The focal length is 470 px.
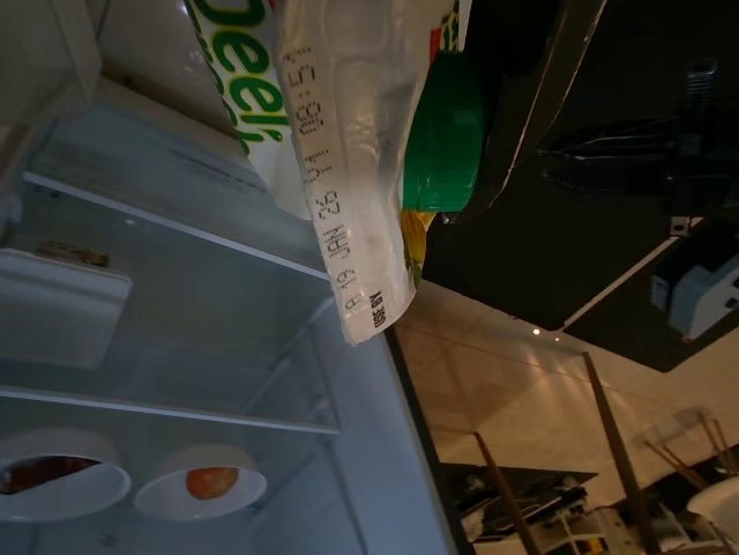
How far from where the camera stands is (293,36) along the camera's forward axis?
72 millimetres

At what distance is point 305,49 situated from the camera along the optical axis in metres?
0.07

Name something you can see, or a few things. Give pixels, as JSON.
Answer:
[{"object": "green cap", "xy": [445, 133]}]
